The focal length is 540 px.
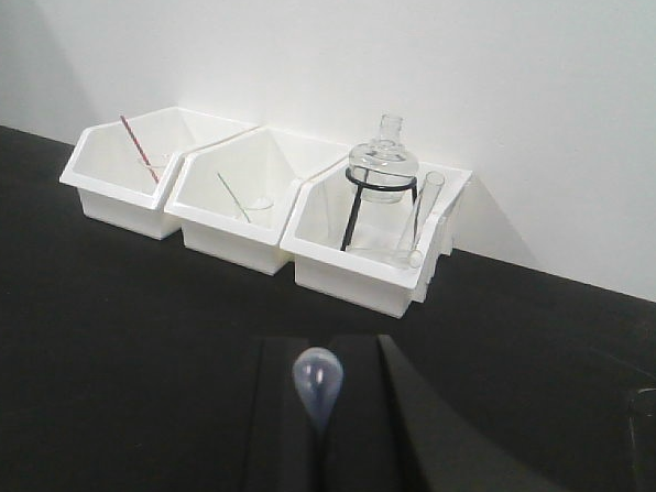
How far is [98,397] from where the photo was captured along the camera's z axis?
44.0cm

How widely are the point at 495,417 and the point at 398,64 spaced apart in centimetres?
43.8

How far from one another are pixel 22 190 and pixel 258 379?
80.0 centimetres

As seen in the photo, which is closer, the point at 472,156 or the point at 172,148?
the point at 472,156

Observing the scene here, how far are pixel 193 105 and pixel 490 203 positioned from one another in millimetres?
467

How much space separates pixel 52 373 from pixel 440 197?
438 millimetres

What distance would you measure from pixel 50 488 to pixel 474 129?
0.57 metres

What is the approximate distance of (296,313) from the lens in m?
0.57

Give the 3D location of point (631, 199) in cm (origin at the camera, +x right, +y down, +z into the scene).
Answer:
(35.2, -5.4, 64.1)

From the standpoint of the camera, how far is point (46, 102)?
0.95 meters

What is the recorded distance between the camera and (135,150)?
2.503 feet

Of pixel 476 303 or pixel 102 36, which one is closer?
pixel 476 303

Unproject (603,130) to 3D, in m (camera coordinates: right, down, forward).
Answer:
(0.313, -0.132, 0.624)

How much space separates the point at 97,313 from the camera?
21.27 inches

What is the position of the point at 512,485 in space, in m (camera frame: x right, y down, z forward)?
(0.023, 0.030, 0.070)

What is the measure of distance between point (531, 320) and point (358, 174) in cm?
25.0

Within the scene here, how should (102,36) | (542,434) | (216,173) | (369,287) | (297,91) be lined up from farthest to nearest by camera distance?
(102,36) > (297,91) > (216,173) > (369,287) > (542,434)

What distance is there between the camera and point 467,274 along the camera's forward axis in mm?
684

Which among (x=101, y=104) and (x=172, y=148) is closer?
(x=172, y=148)

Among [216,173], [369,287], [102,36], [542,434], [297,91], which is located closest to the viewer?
[542,434]

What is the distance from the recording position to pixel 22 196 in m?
0.76

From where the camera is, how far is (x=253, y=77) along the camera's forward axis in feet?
2.54

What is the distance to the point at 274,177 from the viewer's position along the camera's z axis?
2.614ft
